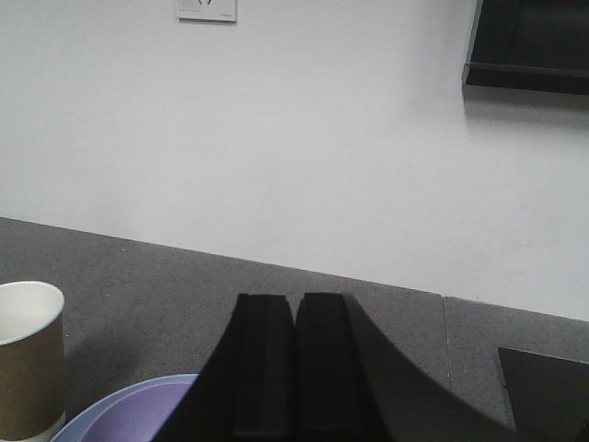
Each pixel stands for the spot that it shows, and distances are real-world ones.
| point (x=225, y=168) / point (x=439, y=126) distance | 12.3 inches |
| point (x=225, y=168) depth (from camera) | 27.3 inches |
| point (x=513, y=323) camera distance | 24.5 inches |
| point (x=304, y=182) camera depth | 26.3 inches |
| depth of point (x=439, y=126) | 23.3 inches |
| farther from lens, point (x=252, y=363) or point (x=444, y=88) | point (x=444, y=88) |
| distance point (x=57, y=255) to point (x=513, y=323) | 26.8 inches |
